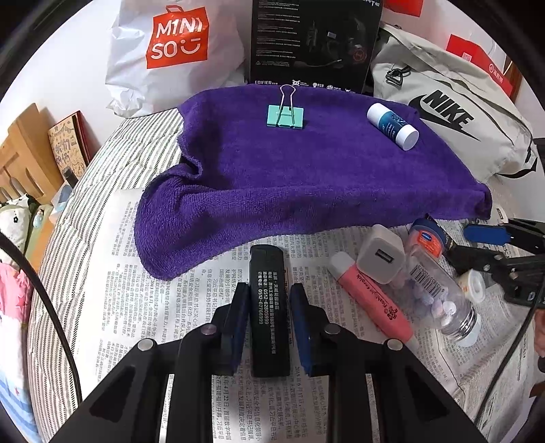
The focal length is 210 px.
lens-to-spot at (414,331) distance = 11.0 centimetres
the spot at (412,288) depth from viewpoint = 11.8 centimetres
the spot at (112,160) depth (from camera) = 19.8 centimetres
camera depth of the spot at (280,316) = 10.9 centimetres
